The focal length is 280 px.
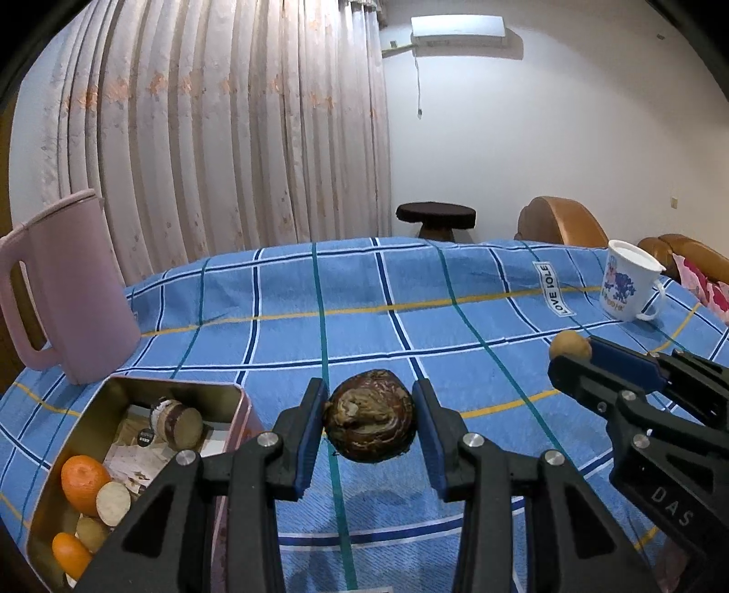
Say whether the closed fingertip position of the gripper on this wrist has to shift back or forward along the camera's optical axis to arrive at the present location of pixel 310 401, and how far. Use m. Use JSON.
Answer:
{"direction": "back", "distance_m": 0.031}

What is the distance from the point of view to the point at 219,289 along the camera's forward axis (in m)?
0.317

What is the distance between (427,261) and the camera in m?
0.331

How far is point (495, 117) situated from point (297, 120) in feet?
5.639

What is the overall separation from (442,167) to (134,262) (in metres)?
2.370

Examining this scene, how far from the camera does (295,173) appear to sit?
127.6cm

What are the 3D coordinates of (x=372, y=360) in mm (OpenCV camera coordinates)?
(4, 41, 248)

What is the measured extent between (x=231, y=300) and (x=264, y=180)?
43.02 inches

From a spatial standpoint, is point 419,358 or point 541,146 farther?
point 541,146

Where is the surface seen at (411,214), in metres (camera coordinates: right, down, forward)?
(0.319, -0.720, 1.919)

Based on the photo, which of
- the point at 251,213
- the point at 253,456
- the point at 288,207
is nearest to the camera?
the point at 253,456

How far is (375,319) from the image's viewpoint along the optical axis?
0.303m

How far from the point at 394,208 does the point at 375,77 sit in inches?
49.34

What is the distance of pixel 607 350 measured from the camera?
0.356ft

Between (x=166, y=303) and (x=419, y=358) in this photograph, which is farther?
(x=166, y=303)

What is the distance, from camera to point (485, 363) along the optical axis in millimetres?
236

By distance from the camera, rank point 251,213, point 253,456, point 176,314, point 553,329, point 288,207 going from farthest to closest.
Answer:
point 288,207, point 251,213, point 176,314, point 553,329, point 253,456

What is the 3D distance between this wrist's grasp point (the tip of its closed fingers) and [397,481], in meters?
0.070

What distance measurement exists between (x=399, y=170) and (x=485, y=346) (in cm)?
243.9

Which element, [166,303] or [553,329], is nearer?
[553,329]

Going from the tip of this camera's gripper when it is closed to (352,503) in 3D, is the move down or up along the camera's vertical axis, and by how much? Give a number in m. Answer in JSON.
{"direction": "down", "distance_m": 0.074}

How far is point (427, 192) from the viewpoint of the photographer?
2337 mm

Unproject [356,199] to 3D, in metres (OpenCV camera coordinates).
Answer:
(-0.082, -0.861, 1.971)

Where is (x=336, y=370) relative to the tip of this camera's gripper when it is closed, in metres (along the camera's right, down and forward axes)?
(-0.026, 0.013, 0.107)

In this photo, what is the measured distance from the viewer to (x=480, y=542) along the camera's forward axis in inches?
1.60

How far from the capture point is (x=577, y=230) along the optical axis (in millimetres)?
985

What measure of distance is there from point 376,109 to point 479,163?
99.2 cm
